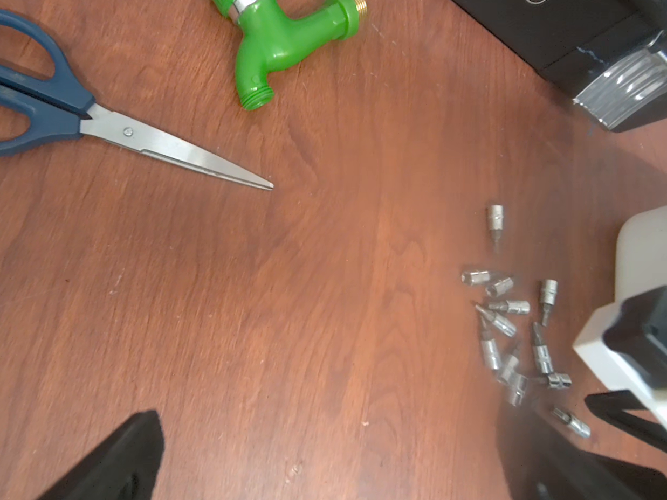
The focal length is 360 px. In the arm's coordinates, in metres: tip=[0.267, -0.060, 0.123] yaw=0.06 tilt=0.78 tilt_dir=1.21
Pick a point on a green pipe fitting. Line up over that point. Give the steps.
Green pipe fitting: pixel (279, 42)
Going straight down, the gripper lands at: (256, 361)
Error right in the picture ≈ 0.001 m
Error up in the picture ≈ 0.168 m
Picture right, in the arm's axes = (cos(yaw), sin(yaw)) = (cos(0.06), sin(0.06)) = (0.998, 0.060)
Picture up, in the arm's axes = (-sin(yaw), cos(yaw)) = (-0.060, 0.998)
Move = error right * picture right + error up * picture up = 0.001 * (0.998, 0.060) + 0.168 * (-0.060, 0.998) = (-0.009, 0.168) m
Target = tip + move = (0.267, -0.060) + (-0.009, 0.168) = (0.258, 0.108) m
Length of the move = sqrt((-0.009)^2 + 0.168^2) = 0.168 m
Already lined up (within 0.02 m)? 0.168 >= 0.02, so no
